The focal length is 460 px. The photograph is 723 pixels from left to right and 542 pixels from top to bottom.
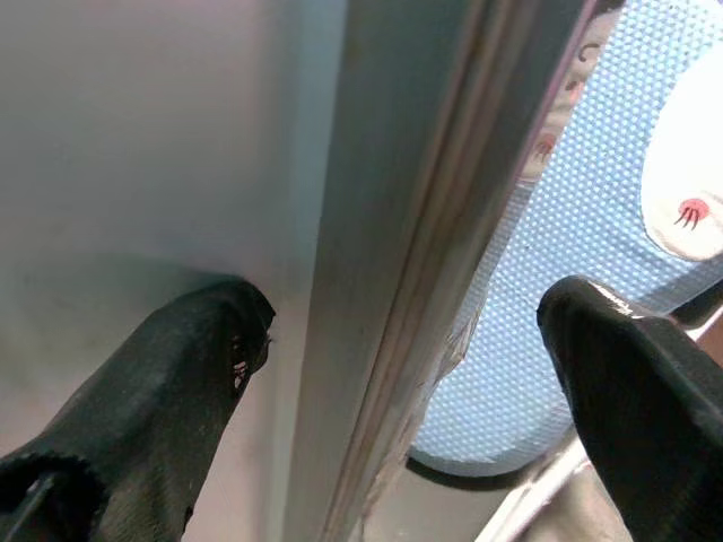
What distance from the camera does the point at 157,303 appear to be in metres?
0.09

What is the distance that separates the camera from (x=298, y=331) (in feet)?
0.34

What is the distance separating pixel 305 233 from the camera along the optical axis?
0.287 feet

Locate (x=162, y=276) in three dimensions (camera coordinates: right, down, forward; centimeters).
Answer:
(-3.8, 0.2, 8.7)

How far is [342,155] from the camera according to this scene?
0.271 ft

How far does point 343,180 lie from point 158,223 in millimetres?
35

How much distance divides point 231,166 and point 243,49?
0.062 feet

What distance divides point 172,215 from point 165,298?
0.02 meters

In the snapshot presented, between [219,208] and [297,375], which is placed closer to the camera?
[219,208]

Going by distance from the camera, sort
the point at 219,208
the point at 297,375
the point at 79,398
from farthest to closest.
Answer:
1. the point at 297,375
2. the point at 219,208
3. the point at 79,398

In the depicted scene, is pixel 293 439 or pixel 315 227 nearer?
pixel 315 227

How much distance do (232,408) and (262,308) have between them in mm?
25

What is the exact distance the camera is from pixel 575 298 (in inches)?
3.48

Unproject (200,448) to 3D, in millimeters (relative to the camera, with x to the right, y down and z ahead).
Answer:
(-29, 33, 81)

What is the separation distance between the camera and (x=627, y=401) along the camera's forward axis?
0.07 metres

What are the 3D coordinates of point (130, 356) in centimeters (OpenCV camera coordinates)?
(-3.3, 1.3, 6.4)

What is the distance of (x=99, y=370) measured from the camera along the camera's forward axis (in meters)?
0.06

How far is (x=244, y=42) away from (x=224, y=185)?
0.02 m

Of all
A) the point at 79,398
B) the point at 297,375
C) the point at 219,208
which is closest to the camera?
the point at 79,398

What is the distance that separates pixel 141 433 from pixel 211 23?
0.06 meters

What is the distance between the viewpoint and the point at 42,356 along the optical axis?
95mm

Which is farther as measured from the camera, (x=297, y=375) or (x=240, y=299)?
(x=297, y=375)

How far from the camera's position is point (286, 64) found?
0.07m
